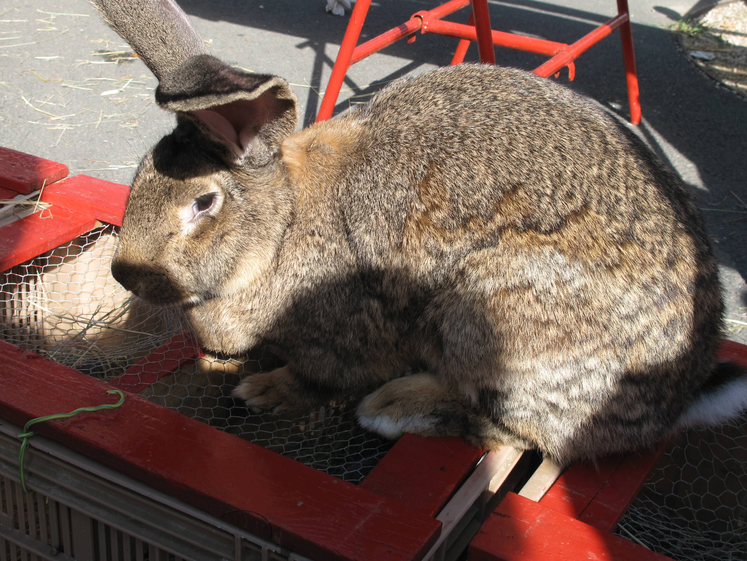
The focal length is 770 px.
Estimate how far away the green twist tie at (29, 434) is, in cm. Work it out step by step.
Endpoints: (21, 486), (122, 391)
Actual size ~ 29.6 cm
Size in the image = sqrt((122 - 21)**2 + (486 - 391)**2) = 139 px
Depth = focal length * actual size / size in the image = 770 * 29.6 / 139 = 164.0 cm
